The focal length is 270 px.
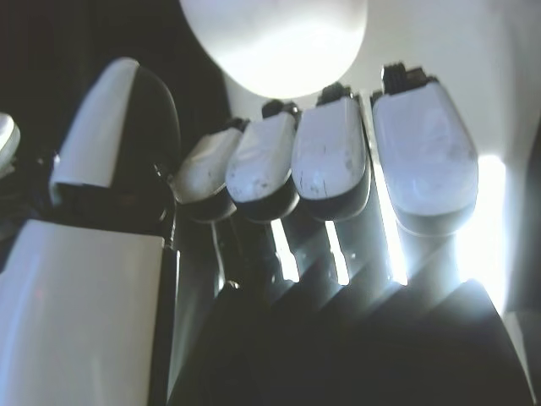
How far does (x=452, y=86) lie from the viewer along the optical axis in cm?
46.8

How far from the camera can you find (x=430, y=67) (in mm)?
468

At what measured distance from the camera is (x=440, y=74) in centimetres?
46.7
